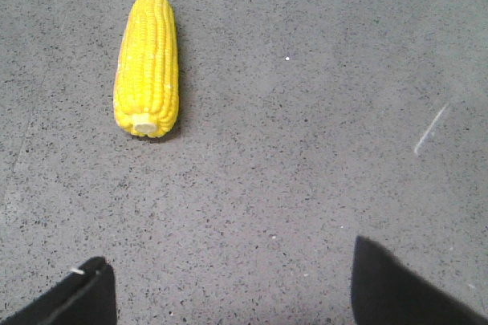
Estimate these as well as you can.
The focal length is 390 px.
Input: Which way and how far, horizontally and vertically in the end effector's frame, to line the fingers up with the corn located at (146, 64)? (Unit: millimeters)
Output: 70 left and 42 up
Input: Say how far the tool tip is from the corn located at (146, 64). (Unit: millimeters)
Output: 244
